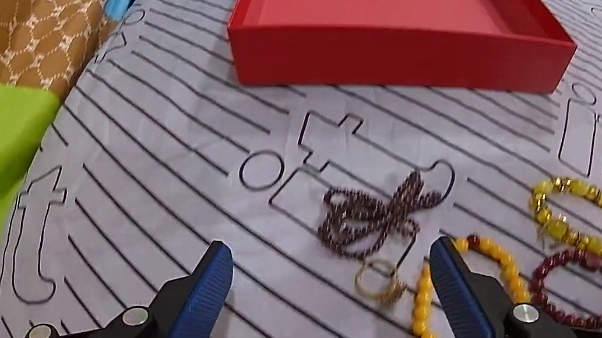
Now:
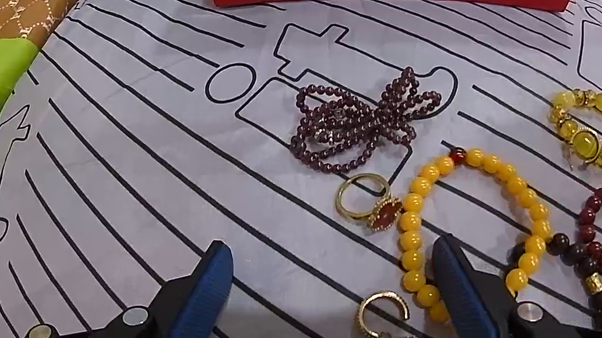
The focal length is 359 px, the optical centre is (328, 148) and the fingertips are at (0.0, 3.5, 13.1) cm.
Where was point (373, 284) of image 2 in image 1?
out of view
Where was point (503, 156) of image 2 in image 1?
[492, 240]
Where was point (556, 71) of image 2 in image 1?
[539, 158]
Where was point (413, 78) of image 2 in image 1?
[419, 179]
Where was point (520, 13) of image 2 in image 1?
[512, 99]
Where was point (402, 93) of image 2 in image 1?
[411, 193]
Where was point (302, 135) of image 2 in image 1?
[328, 227]
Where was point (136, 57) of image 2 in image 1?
[168, 133]
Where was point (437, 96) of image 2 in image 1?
[440, 194]
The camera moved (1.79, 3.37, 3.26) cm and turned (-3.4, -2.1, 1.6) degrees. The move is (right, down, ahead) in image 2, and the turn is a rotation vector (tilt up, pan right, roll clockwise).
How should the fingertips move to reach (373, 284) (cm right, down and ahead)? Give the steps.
Match in image 1: out of view, so can't triangulate
Depth: about 11.6 cm
Right of the camera: about 1.5 cm
Down from the camera: about 4.7 cm
Offset = (right, down, depth) - fingertips = (1.5, 4.7, 11.6) - (0.0, 3.5, 13.1) = (1.5, 1.2, -1.5) cm
Between the fingers? yes
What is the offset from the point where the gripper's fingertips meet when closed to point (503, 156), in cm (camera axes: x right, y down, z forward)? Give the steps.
Match in image 1: (492, 240)
Lens distortion: too large to triangulate
Depth: about 14.1 cm
Right of the camera: about 7.5 cm
Down from the camera: about 0.3 cm
Offset = (right, down, depth) - fingertips = (7.5, 0.3, 14.1) - (0.0, 3.5, 13.1) = (7.5, -3.2, 1.0) cm
Between the fingers? no
